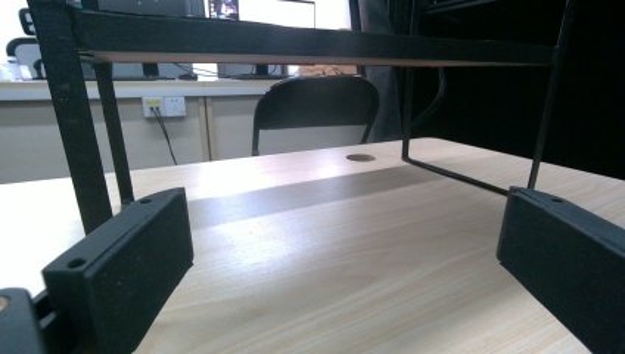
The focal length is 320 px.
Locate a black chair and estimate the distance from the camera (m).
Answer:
(317,111), 1.080 m

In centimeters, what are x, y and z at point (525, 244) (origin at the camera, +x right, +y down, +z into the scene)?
(5.4, 1.7, 8.0)

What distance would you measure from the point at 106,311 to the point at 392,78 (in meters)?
1.607

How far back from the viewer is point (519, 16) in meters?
1.135

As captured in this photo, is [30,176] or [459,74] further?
[459,74]

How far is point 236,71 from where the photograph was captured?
6.054ft

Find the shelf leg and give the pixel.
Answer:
[70, 120]

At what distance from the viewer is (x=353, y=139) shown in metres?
1.892

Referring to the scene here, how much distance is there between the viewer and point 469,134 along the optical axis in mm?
1463

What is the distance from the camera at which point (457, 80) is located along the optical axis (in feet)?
4.809

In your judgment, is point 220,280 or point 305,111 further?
point 305,111

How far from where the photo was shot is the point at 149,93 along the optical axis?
1354mm

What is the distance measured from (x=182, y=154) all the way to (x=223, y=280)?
138.6 centimetres

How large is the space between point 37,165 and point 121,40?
4.706 ft

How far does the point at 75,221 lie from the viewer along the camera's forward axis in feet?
1.059

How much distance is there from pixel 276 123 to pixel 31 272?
0.874m

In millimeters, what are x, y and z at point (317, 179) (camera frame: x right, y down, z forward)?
(10, 4, 465)

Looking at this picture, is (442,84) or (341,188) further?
(442,84)

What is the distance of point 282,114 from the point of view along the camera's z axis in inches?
41.23
